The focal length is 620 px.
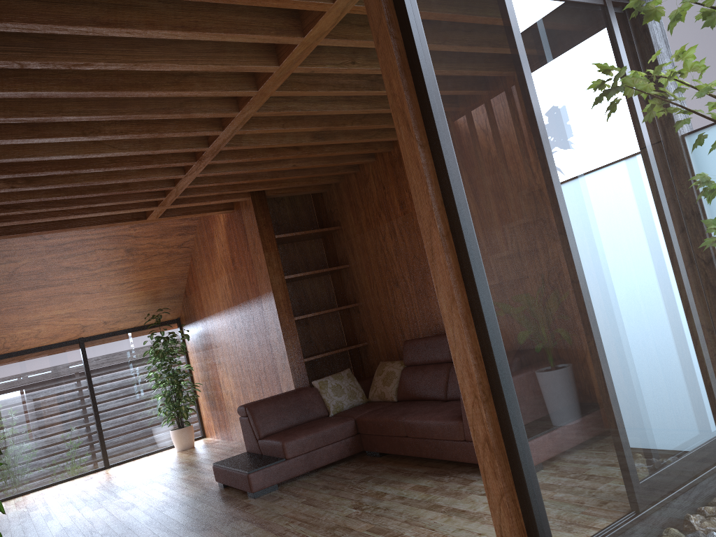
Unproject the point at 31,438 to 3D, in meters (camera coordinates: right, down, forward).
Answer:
(-3.75, 1.86, 6.90)

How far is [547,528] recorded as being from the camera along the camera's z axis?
2123mm

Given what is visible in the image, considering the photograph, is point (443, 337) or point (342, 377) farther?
point (342, 377)

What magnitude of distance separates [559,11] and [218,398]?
6.29 metres

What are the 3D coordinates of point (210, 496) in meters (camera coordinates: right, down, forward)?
(-1.16, 1.66, 4.57)

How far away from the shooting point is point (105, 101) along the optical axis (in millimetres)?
3085

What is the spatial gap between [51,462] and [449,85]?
675 cm

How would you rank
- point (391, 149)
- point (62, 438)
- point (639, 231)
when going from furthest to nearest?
1. point (62, 438)
2. point (391, 149)
3. point (639, 231)

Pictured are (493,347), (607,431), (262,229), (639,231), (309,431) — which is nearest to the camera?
(639,231)

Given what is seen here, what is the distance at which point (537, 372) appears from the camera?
204 cm

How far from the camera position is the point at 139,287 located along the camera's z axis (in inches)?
281

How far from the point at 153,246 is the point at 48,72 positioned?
4.19 meters

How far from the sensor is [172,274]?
7.25 m

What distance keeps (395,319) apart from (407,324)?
0.58 ft

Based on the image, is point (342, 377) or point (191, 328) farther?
point (191, 328)

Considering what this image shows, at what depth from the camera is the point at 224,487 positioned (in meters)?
4.75

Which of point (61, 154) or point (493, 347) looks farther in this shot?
point (61, 154)

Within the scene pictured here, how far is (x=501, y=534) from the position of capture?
2.20m

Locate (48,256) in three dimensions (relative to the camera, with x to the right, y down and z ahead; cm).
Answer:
(-316, -16, 613)

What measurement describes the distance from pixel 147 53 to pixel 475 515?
2.55 metres

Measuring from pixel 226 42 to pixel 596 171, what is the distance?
1887 millimetres

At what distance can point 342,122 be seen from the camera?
13.6 ft

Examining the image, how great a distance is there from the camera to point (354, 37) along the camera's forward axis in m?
2.91
